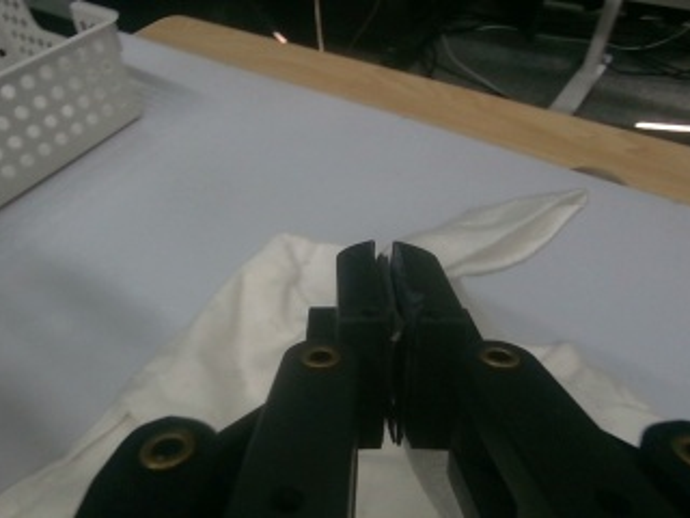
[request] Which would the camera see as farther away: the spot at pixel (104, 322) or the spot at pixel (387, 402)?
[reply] The more distant is the spot at pixel (104, 322).
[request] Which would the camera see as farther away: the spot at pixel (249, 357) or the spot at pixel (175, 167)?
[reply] The more distant is the spot at pixel (175, 167).
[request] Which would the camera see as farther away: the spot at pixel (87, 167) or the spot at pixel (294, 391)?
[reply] The more distant is the spot at pixel (87, 167).
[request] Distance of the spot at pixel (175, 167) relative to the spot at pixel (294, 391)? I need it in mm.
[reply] It's about 333 mm.
